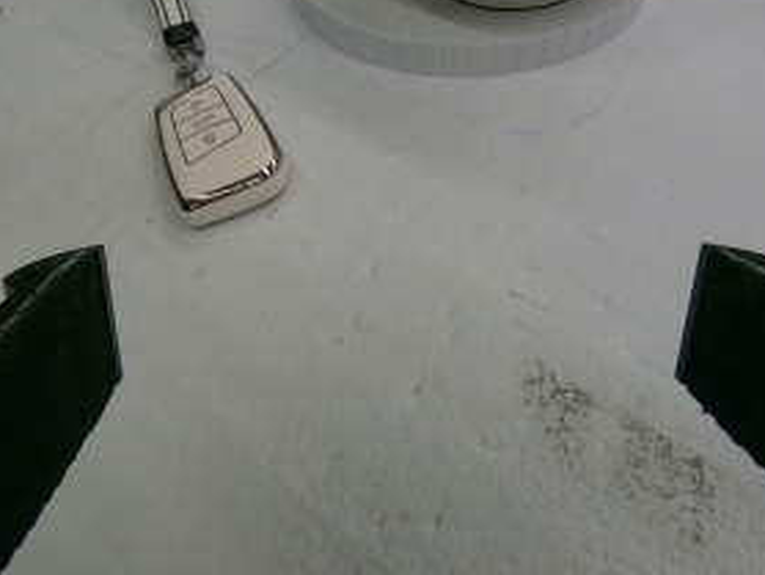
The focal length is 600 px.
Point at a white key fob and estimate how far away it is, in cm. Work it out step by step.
Location: (221, 149)
Endpoints: (168, 172), (264, 124)
Size in pixels = √((264 - 168)² + (172 - 124)²) = 107 px
True size ≈ 3.7 cm
Distance from the camera = focal length × true size / size in pixels = 600 × 3.7 / 107 = 20.7 cm
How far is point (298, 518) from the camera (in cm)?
14.5
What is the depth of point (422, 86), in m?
0.242
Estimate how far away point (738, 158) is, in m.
0.203
